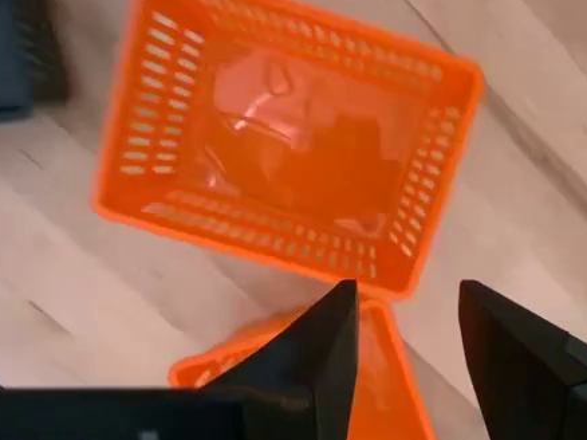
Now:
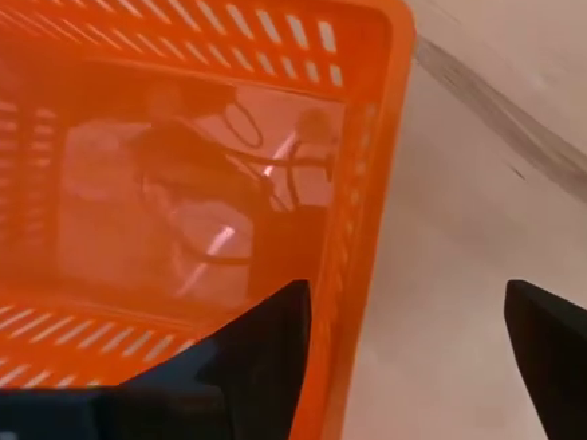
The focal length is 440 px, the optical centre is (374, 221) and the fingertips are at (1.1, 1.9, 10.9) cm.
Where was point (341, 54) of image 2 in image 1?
[442, 83]
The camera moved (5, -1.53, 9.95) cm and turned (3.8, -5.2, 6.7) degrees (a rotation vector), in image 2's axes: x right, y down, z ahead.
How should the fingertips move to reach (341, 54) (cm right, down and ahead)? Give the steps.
In image 1: (442, 83)
Lens distortion: small
Without the rotation = (442, 83) rotated by (-3.8, 5.2, -6.7) degrees = (467, 103)
Parallax in x = 467 - 341 = 126 px
Pixels from centre = 467 - 374 = 93 px
Depth = (focal length * move right - pixels from centre * move ahead) / parallax = (440 * 5 - 93 * 9.95) / 126 = (2200 - 925.35) / 126 = 1274.65 / 126 = 10.1 cm
Right of the camera = (x - centre x) * depth / focal length = (341 - 374) * 10.1 / 440 = -0.8 cm
Down from the camera = (y - centre y) * depth / focal length = (54 - 221) * 10.1 / 440 = -3.8 cm
From the fingertips = (right, down, depth) - fingertips = (-0.8, -3.8, 10.1) - (1.1, 1.9, 10.9) = (-1.9, -5.7, -0.8) cm
Between the fingers? no
